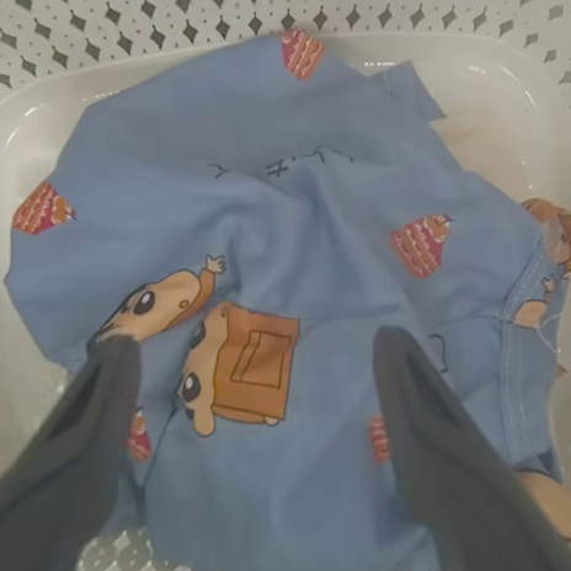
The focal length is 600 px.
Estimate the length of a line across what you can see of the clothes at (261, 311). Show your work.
True size ≈ 18.9 cm
Edges: (27, 330), (568, 288)
Apparent size = √((568 − 27)² + (330 − 288)²) = 543 px
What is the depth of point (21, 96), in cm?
22.2
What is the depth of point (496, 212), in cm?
19.8
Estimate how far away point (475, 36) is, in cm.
22.2
